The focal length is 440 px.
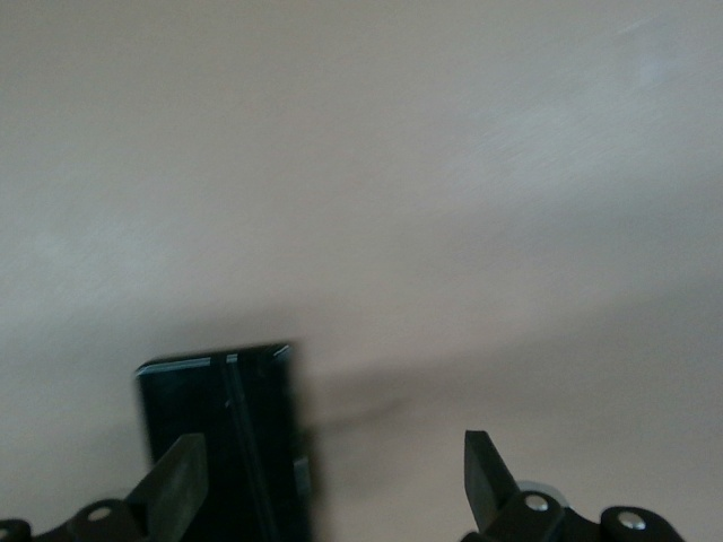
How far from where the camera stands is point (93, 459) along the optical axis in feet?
0.69

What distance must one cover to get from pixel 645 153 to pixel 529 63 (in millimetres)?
70

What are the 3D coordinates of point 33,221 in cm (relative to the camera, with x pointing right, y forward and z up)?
(-15.3, 20.0, 2.5)

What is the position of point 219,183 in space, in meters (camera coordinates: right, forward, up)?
(-0.067, 0.202, 0.043)

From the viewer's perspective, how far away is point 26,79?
0.20 metres

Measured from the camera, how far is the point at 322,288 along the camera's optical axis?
0.680 feet

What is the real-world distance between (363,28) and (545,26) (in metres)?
0.08

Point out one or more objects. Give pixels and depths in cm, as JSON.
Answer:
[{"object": "phone", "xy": [226, 440], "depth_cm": 20.1}]

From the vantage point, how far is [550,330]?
0.21 meters

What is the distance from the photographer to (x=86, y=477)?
0.689 ft

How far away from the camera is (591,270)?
20.9cm

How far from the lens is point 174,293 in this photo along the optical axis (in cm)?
20.5

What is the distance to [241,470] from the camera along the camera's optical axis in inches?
7.96

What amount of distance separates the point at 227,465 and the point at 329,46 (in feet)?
0.65

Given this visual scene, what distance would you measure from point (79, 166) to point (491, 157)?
0.625 ft
